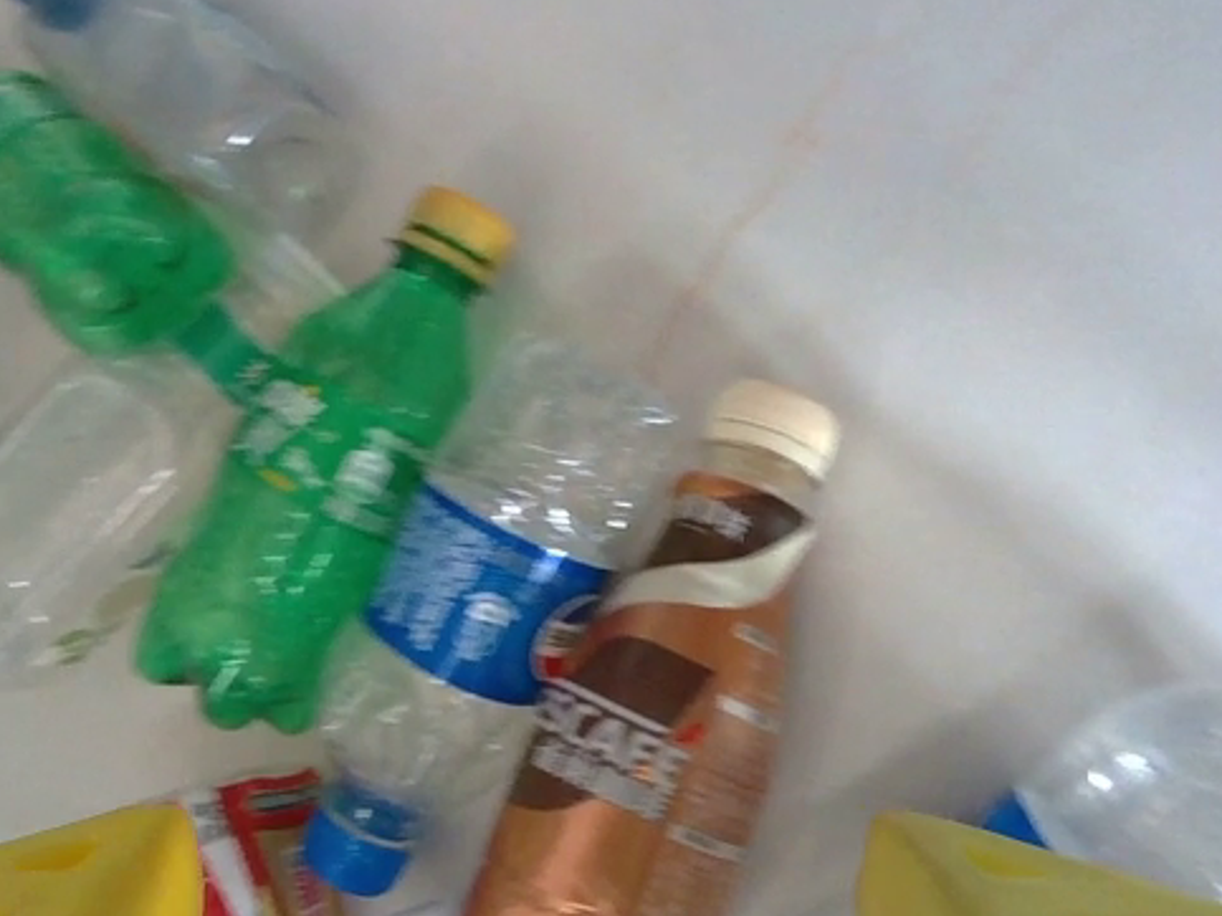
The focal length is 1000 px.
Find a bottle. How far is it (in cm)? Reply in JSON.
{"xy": [517, 525], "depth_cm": 24.1}
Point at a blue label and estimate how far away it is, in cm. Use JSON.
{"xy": [479, 606], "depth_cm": 24.2}
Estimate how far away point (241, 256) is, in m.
0.325
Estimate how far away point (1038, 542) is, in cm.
24.7
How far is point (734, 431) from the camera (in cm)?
25.0
